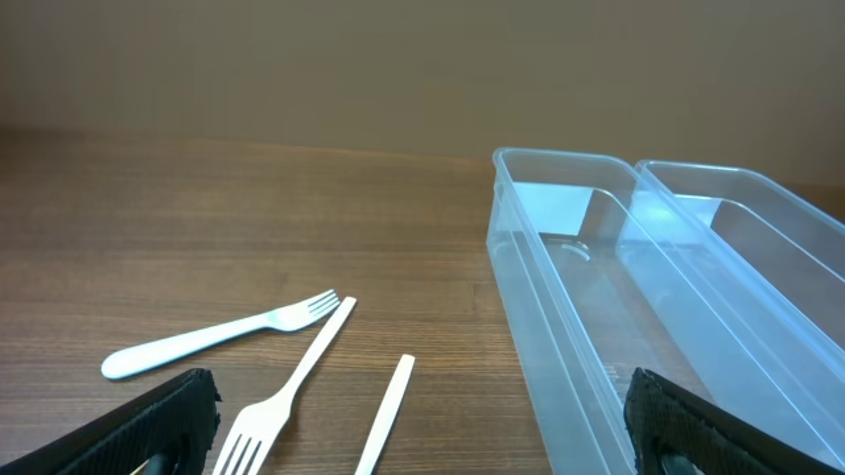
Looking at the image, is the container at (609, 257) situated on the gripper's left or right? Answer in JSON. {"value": "right"}
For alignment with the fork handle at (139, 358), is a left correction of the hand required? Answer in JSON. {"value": true}
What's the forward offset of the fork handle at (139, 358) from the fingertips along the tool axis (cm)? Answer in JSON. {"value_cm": 14.7}
